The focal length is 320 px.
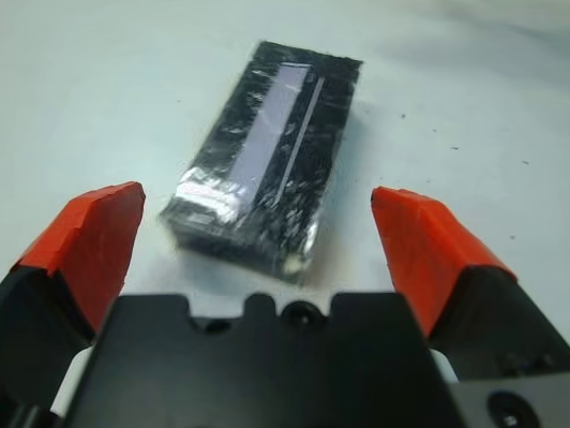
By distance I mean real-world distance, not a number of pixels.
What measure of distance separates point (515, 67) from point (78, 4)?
0.320 metres

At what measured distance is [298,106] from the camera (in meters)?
0.157

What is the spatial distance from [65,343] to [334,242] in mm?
105

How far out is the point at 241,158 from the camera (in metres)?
0.138

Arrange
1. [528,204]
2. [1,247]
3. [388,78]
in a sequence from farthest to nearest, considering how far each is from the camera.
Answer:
[388,78] > [528,204] > [1,247]

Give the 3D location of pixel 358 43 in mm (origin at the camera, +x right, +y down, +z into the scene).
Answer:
(50, -117, 230)

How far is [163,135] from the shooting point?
172mm

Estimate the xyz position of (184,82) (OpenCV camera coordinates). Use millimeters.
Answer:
(-62, -82, 198)

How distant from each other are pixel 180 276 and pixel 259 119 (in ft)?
0.261

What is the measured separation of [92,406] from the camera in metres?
0.042

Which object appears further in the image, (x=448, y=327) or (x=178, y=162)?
(x=178, y=162)

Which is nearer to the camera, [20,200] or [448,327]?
[448,327]

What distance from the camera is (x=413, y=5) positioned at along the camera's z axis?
0.863 ft

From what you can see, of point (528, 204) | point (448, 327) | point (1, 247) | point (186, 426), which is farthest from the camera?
point (528, 204)

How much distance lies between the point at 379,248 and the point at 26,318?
126 mm

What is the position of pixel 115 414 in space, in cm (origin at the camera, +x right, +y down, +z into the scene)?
(-2.3, 2.7, 4.1)

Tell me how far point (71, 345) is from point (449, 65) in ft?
0.830

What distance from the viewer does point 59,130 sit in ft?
0.555

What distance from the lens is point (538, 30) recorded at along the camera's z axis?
0.256m

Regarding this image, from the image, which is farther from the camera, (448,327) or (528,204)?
(528,204)

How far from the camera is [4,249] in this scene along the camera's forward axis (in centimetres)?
13.0

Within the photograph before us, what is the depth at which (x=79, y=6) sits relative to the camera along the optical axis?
0.784 feet

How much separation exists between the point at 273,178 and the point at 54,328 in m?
0.089
